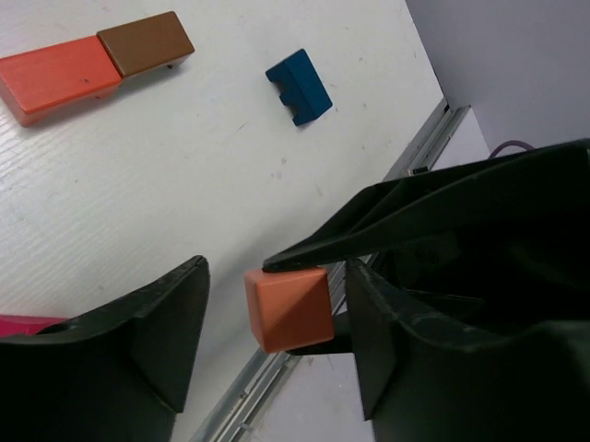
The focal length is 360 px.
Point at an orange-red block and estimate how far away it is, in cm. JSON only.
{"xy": [289, 308], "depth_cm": 14.1}
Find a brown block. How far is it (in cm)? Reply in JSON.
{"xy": [148, 43], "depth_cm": 23.7}
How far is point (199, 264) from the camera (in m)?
0.13
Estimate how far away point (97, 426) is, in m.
0.07
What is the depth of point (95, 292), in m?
0.24
